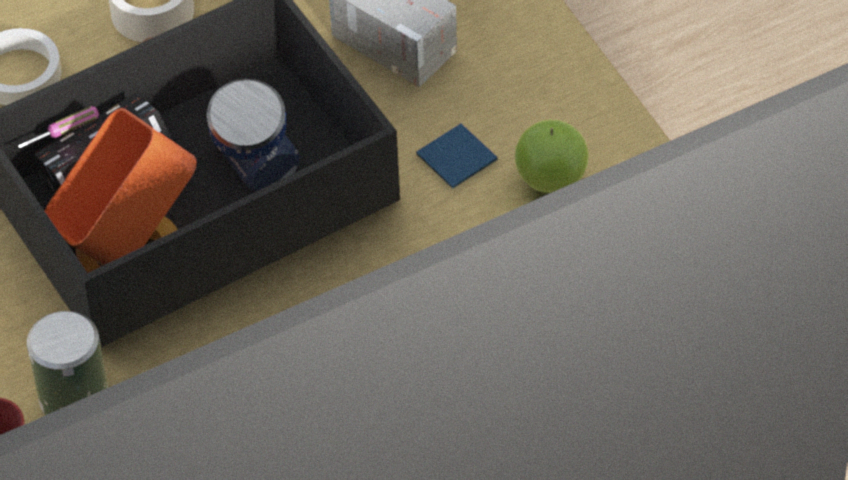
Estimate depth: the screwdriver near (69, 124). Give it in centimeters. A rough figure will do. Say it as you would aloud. three hundred forty-eight centimetres
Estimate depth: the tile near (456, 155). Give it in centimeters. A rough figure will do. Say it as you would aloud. three hundred fifty-six centimetres
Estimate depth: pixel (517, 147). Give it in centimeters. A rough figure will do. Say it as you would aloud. three hundred fifty centimetres
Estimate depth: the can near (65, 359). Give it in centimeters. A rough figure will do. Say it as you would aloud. three hundred twenty-seven centimetres
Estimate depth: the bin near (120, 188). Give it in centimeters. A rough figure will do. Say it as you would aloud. three hundred thirty-five centimetres
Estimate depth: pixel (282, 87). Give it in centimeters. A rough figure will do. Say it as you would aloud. three hundred sixty-three centimetres
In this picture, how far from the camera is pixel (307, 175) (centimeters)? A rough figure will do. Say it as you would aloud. three hundred forty centimetres
